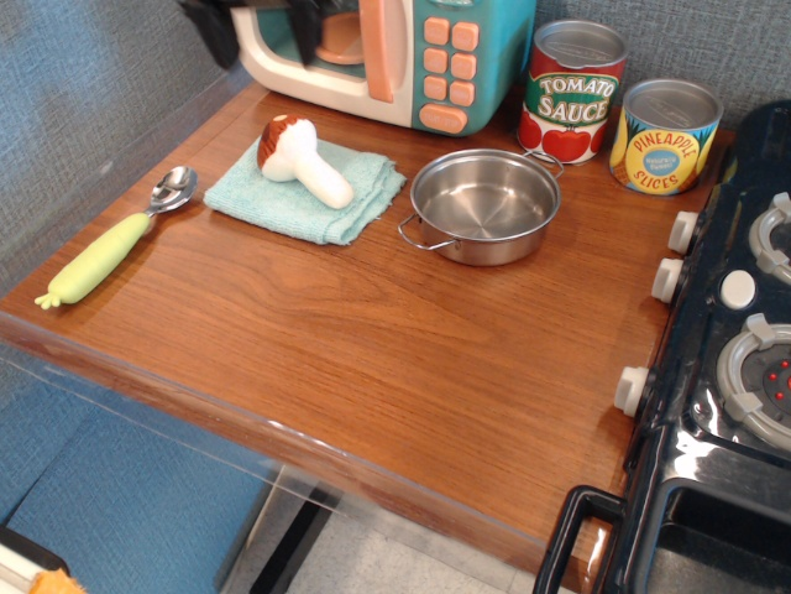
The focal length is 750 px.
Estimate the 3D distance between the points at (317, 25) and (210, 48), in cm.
7.1
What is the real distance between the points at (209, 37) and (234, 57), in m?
0.028
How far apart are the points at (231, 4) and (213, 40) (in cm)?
2.6
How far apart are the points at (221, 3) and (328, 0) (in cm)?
6.9
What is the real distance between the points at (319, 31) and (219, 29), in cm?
6.4
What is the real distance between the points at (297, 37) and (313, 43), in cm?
1.1
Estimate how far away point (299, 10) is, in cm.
45.6
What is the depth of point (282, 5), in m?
0.466
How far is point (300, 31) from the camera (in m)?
0.467
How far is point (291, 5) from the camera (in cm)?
45.5
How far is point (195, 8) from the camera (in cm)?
46.6
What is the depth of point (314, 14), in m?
0.463
